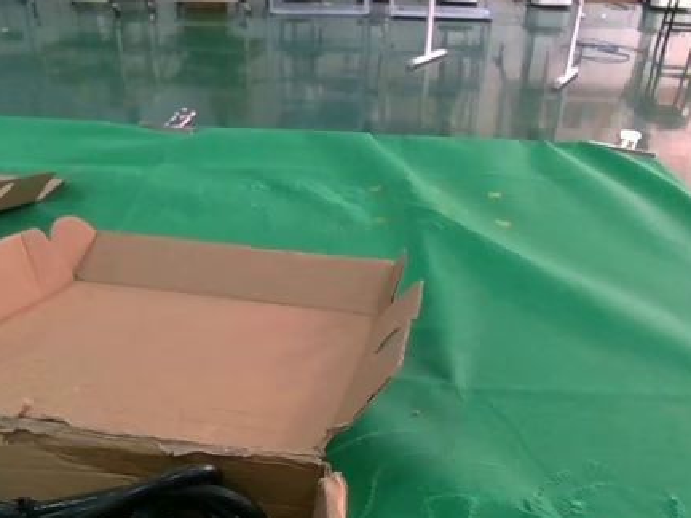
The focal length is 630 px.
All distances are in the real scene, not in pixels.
dist point [372, 110] to point [272, 281]	2.8 m.
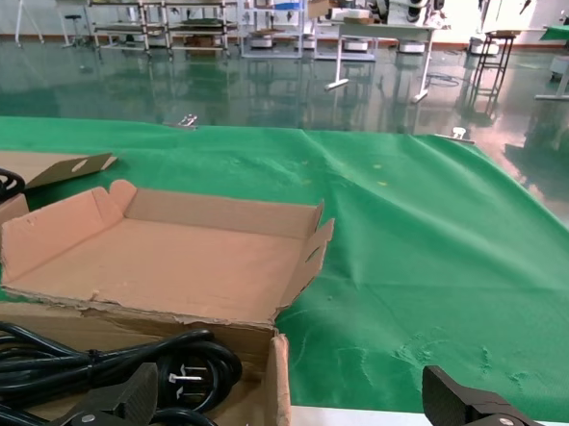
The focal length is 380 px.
dist point [313, 36] to the plug located at [185, 372]	5.1 m.
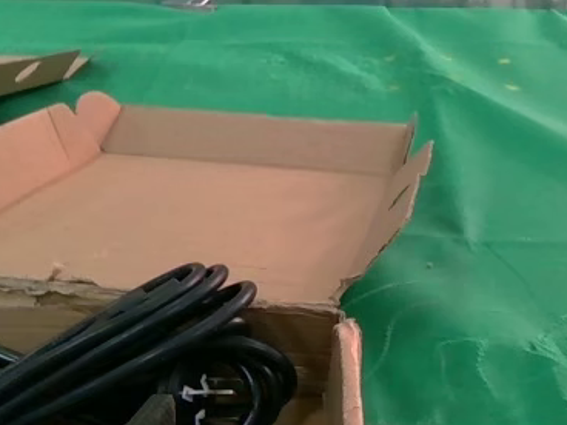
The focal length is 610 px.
dist point [79, 347] to the box wall located at [345, 410]	0.1 m.
